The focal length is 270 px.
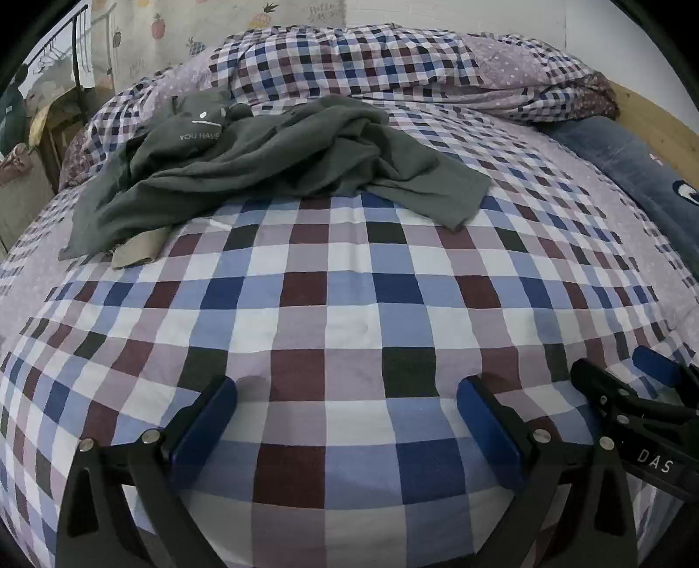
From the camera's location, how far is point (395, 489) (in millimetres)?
76

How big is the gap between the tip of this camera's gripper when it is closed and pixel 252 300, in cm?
5.9

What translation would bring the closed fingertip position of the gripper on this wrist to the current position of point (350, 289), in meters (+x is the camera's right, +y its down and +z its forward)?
(0.003, -0.041, 0.007)

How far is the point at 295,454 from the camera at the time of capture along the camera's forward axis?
0.086 m

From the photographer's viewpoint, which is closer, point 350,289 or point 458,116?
point 350,289

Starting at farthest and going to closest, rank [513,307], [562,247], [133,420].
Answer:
[562,247]
[513,307]
[133,420]

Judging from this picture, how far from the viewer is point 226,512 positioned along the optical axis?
68 millimetres

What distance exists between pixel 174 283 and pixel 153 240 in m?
0.066

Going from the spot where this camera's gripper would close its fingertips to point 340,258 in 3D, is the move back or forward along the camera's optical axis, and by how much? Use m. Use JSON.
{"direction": "forward", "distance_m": 0.023}

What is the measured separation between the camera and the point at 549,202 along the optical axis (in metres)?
0.224

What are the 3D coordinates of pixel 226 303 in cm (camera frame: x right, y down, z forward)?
(-6.3, 0.1, 13.4)

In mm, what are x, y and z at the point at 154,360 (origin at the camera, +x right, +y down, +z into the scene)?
(-98, 31, 111)

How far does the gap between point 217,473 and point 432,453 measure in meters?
0.083

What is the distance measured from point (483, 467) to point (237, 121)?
32.8cm

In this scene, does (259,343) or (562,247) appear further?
(562,247)

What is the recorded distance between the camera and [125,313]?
0.131 m

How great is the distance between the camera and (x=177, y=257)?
6.43 inches

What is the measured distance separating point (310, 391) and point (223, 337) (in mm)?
52

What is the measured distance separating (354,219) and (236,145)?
0.128 m

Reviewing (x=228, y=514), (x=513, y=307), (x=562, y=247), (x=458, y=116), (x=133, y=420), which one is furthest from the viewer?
(x=458, y=116)

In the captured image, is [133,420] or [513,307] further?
[513,307]

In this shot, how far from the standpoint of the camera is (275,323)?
12.5cm

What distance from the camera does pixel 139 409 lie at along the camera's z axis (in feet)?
0.305

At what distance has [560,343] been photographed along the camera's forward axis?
0.386ft

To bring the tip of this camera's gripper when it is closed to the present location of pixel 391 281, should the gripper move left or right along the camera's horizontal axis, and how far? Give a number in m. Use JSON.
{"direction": "right", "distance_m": 0.025}

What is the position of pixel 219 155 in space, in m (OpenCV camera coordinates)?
(-0.108, -0.126, 0.188)

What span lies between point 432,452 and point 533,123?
938 mm
